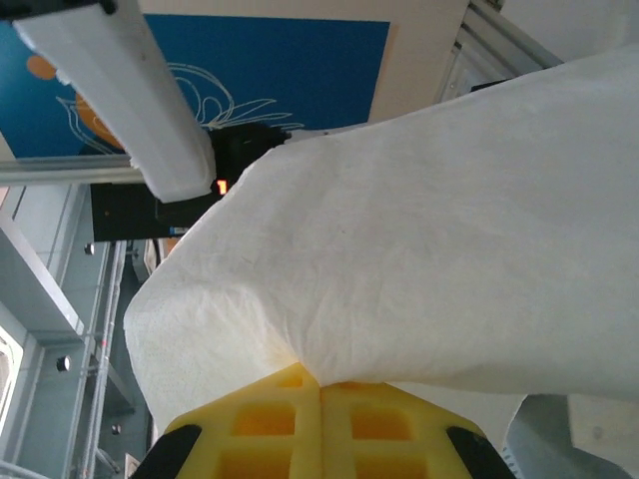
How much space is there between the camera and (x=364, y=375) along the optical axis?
3.13 inches

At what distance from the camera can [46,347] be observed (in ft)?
13.045

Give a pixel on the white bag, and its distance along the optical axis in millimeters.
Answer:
(428, 248), 96 millimeters

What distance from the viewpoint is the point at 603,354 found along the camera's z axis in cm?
8.4

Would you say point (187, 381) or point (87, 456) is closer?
point (187, 381)

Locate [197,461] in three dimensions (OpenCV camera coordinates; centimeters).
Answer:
(-1.7, 3.1, 5.4)

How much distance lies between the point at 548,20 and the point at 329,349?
56.3cm

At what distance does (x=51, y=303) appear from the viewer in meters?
3.740

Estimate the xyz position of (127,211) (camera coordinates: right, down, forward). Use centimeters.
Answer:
(-38.6, -5.8, 79.3)

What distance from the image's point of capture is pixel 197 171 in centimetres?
33.3

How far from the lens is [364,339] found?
0.267 ft

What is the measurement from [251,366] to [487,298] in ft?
0.193

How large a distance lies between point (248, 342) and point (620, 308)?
8.4cm

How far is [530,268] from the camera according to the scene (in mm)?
90

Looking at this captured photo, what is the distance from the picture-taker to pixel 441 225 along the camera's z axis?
0.104m

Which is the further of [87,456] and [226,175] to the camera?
[87,456]

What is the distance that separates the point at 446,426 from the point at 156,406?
3.78 inches
